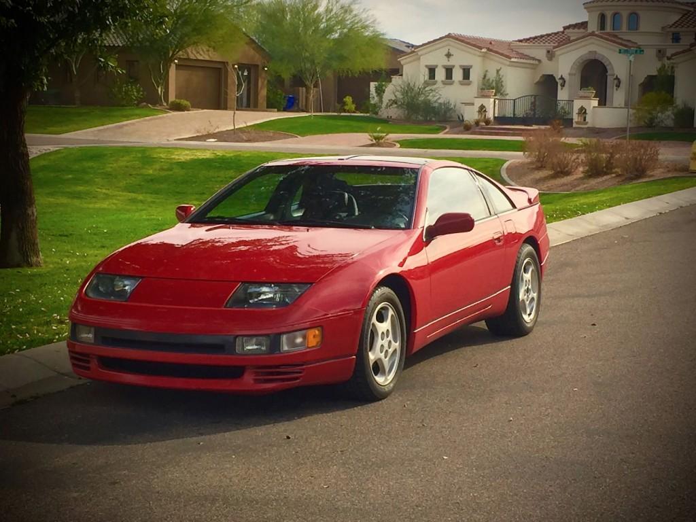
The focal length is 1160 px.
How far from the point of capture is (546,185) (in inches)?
1126

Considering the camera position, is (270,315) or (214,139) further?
(214,139)

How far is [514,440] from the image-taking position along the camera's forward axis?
244 inches

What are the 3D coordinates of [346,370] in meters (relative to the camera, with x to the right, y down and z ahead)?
(-0.01, 0.64, 6.79)

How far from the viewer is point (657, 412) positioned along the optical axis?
6867 millimetres

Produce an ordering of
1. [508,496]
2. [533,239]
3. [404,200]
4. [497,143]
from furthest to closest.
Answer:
1. [497,143]
2. [533,239]
3. [404,200]
4. [508,496]

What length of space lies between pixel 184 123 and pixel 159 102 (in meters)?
10.6

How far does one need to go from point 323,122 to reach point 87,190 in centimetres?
2738

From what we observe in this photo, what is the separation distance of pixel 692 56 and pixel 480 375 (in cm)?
4941

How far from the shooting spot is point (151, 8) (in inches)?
545

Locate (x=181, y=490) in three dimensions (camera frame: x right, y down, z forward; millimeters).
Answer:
(-761, 1051, 5309)

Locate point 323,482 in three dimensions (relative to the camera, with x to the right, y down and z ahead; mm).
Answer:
(-117, 1041, 5453)

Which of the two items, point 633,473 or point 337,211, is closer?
point 633,473

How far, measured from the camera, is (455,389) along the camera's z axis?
748 centimetres

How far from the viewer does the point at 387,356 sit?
7.18 m

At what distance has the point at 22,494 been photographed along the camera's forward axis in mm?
5254

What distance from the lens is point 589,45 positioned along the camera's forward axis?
59.3m

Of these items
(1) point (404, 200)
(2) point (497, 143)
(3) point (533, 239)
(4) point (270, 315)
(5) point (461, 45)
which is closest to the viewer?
(4) point (270, 315)

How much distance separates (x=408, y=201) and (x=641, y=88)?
54565 mm

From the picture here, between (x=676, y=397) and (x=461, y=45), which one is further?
(x=461, y=45)

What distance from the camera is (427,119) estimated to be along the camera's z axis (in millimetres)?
61906

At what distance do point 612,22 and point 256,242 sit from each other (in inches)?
2338

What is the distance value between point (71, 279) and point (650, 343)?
6.42m
